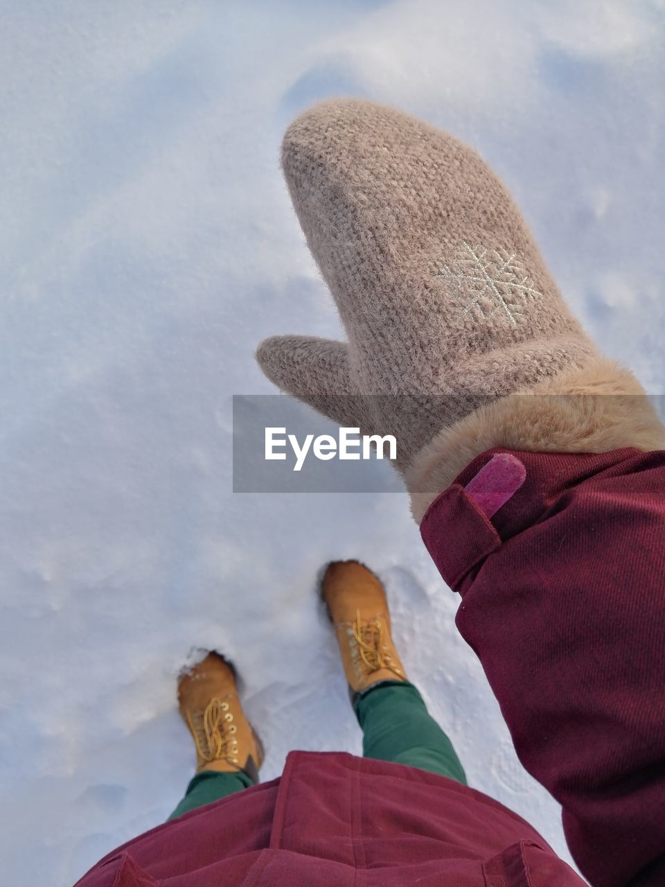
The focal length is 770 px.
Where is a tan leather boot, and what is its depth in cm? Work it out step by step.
Location: (360, 624)
Endpoints: (342, 560), (376, 683)
Span in the image = √((376 - 342)² + (683 - 560)²) = 128 px
Actual span ≈ 21.0 cm
Distance = focal length · actual span / span in the image = 770 · 21.0 / 128 = 126.3 cm
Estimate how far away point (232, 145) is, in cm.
117.2
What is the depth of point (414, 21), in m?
1.232
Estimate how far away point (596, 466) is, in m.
0.758
